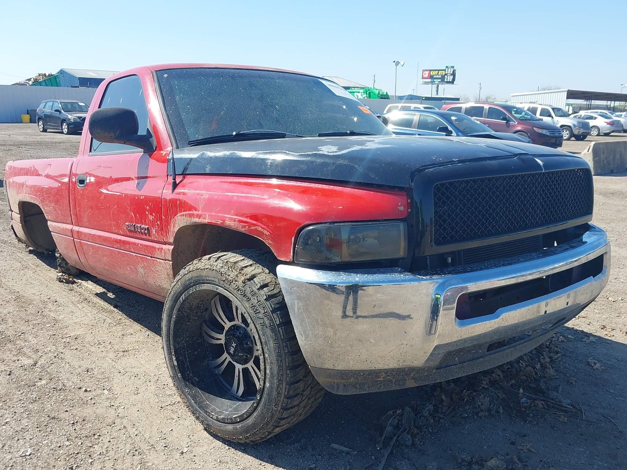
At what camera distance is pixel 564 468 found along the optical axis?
230 cm

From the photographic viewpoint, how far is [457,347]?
6.66 feet

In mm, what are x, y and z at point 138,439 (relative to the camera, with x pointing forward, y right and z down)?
(2501, -842, 987)

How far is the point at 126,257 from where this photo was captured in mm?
3272

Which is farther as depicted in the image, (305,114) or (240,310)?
(305,114)

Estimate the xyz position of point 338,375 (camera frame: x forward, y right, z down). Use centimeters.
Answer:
(207, 10, 56)

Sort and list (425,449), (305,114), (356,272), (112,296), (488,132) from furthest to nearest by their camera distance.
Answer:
(488,132)
(112,296)
(305,114)
(425,449)
(356,272)

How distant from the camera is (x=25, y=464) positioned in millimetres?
2298

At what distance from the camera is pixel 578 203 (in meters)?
2.75

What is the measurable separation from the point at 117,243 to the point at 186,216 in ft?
2.96

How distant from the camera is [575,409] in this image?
2.73 m

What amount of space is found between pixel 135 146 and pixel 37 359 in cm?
149

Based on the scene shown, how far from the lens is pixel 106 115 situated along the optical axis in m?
2.85

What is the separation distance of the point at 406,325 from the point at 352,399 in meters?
1.12

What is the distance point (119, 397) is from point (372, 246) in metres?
1.79

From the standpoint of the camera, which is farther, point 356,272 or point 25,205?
point 25,205

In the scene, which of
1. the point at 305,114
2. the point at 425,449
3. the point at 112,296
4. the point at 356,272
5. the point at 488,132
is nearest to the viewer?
the point at 356,272

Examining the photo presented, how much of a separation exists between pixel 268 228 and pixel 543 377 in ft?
6.37

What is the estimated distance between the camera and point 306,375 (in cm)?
221

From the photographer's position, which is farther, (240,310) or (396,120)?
(396,120)

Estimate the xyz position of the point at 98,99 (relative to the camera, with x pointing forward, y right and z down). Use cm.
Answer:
(386, -157, -99)

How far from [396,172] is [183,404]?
1.74m

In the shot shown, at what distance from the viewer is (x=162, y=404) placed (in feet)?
9.25
